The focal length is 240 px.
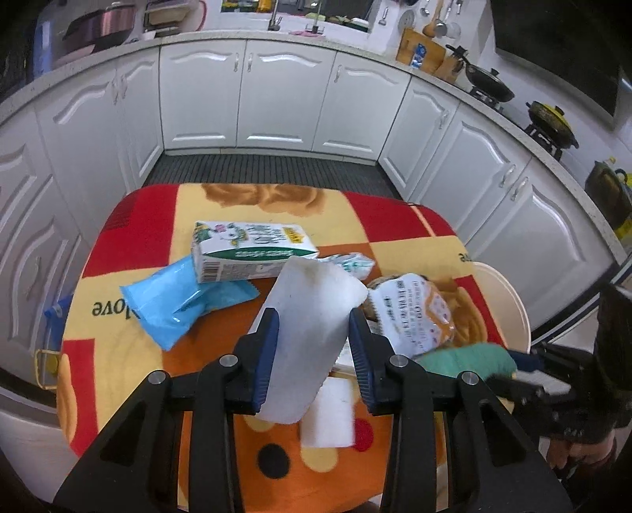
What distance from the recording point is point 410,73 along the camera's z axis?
39.93 inches

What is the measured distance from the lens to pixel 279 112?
1.162 metres

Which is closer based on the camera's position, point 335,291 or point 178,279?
point 335,291

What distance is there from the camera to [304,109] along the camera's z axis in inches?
46.11

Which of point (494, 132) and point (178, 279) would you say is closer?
point (178, 279)

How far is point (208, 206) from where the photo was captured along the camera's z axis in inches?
12.07

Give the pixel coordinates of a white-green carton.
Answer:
(244, 249)

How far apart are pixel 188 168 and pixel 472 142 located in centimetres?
139.7

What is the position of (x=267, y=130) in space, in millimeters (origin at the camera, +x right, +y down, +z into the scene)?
(-257, -731, 1243)

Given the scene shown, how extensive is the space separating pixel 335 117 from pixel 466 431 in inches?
58.13

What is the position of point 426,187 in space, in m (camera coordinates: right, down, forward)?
(0.574, -0.356, 1.085)

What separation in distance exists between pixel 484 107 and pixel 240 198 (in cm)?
96.5

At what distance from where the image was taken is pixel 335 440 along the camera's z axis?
0.136 m

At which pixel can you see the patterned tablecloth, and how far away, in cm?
(395, 221), 37.1 cm

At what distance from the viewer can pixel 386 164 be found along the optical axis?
143.0 centimetres

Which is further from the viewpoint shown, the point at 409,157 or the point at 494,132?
the point at 409,157

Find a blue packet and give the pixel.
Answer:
[173, 304]

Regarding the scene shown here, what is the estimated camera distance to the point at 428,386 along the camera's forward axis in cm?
6.2

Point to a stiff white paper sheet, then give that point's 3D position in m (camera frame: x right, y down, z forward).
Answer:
(316,300), at (0.002, 0.019, 0.109)

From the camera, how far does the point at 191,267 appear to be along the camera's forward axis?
0.712 feet

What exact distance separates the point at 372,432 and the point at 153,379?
0.650ft

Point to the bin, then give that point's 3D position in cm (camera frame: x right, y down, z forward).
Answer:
(502,300), at (48.0, 10.7, 47.0)
